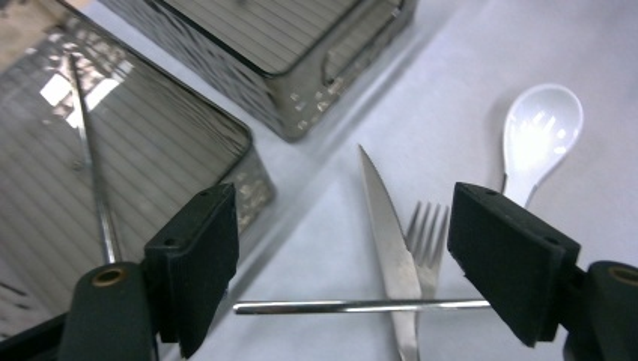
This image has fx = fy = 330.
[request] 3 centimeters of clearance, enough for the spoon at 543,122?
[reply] no
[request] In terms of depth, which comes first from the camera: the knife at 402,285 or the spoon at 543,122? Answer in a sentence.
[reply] Of the spoon at 543,122 and the knife at 402,285, the one nearer the lens is the knife.
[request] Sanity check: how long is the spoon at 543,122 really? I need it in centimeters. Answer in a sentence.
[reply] The estimated length of the spoon at 543,122 is 6.8 centimeters.
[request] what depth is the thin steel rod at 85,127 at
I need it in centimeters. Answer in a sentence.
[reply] The distance between the lens and the thin steel rod at 85,127 is 24.5 centimeters.
